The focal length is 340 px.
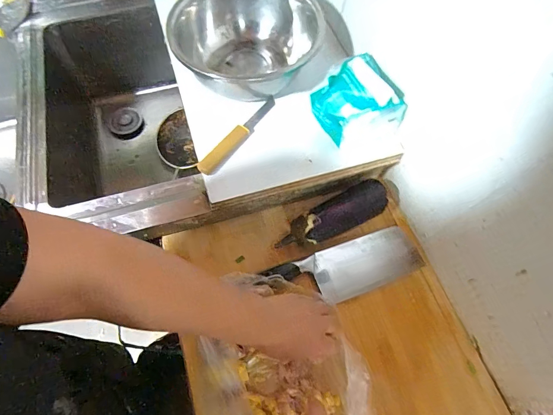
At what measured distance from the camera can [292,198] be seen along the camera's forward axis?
556mm

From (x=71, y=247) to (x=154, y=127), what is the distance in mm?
674

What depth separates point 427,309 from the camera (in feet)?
1.714

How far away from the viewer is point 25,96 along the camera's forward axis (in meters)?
0.776

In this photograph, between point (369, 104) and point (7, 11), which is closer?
point (369, 104)

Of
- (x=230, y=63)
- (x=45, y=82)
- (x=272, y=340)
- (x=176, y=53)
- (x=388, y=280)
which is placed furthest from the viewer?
(x=45, y=82)

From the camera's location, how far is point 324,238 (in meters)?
0.539

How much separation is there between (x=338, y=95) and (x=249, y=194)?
0.191 meters

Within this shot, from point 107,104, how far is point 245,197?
0.606 metres

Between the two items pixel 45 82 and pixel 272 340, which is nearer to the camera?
pixel 272 340

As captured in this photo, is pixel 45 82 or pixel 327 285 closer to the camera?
pixel 327 285

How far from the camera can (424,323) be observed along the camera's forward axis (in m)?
0.514

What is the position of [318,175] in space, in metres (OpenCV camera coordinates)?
(0.060, -0.047, 0.508)

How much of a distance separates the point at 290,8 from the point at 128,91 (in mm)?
522

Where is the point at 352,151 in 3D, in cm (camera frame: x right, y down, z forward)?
(11.2, -8.3, 52.1)

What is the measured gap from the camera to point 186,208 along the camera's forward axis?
0.497 m

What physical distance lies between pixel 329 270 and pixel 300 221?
88 millimetres

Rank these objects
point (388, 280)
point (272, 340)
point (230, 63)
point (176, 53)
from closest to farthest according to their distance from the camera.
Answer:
point (272, 340)
point (176, 53)
point (388, 280)
point (230, 63)

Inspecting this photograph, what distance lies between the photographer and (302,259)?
525 millimetres

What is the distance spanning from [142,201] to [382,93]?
38.7 cm

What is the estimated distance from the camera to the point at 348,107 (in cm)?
49.8

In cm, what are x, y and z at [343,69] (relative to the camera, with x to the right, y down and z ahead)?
(9.8, -20.4, 51.8)

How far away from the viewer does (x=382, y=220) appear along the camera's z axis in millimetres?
573
